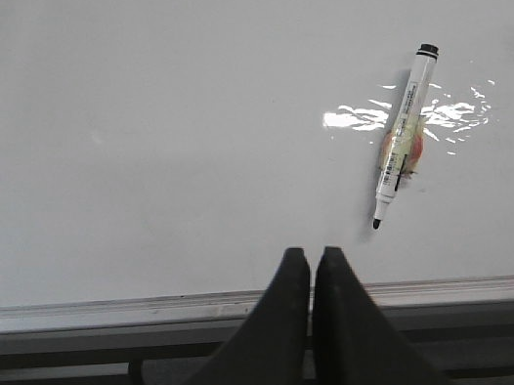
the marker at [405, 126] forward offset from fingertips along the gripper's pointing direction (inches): 9
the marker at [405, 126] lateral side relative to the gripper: right
